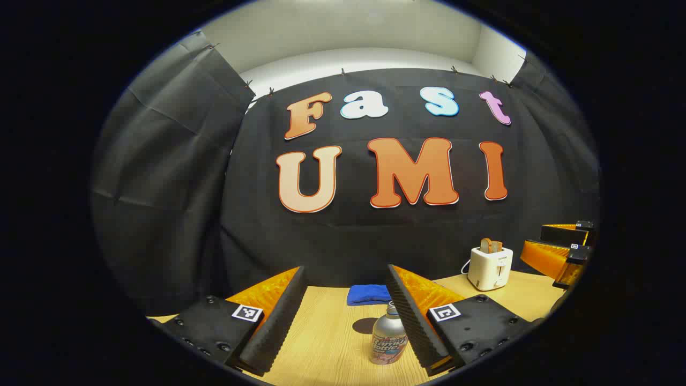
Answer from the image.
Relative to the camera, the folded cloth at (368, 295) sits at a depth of 470 millimeters.
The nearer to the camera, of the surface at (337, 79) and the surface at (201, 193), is the surface at (201, 193).
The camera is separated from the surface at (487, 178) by 612 millimeters.
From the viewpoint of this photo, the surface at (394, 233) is 604 millimeters away.
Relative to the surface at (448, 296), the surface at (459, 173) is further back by 534 millimeters.
